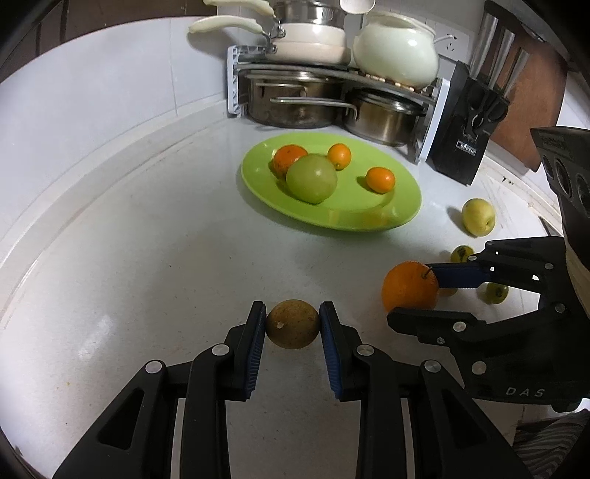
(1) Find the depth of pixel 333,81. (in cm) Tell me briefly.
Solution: Pixel 333,81 sits 32.5 centimeters from the camera.
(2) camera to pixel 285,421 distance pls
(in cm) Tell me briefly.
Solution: Pixel 285,421 is at a depth of 10.6 centimeters.
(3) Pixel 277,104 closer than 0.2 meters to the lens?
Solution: Nope
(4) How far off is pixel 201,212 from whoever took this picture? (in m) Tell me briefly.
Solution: Pixel 201,212 appears at a camera distance of 0.218 meters.
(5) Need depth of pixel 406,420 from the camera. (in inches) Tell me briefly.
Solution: The distance from the camera to pixel 406,420 is 3.7 inches.
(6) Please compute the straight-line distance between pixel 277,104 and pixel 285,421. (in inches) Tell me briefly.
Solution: Taking depth into account, pixel 277,104 and pixel 285,421 are 17.3 inches apart.
